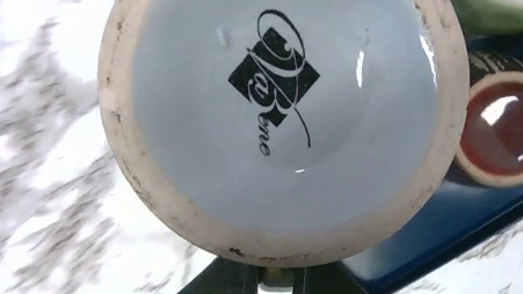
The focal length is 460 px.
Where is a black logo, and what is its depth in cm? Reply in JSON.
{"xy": [275, 74], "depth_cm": 9.0}
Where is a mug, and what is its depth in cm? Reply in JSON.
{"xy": [283, 108], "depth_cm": 9.1}
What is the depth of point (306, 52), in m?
0.09
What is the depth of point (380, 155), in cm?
9.2
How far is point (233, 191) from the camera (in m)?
0.09
